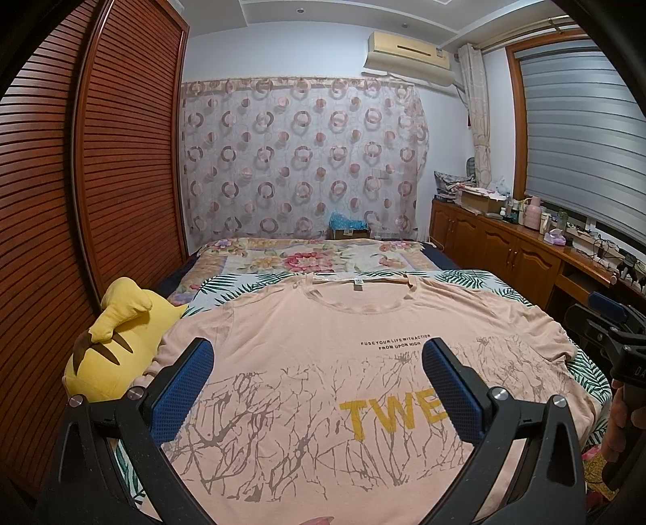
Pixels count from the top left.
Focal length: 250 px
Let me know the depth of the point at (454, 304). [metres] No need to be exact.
approx. 0.40 metres
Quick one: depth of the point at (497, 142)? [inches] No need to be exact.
approx. 60 inches
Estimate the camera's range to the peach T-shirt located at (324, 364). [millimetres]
approx. 274 millimetres
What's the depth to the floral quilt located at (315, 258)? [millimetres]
approx. 1277 millimetres
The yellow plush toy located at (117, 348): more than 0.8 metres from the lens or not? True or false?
false
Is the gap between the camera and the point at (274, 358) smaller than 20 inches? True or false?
true
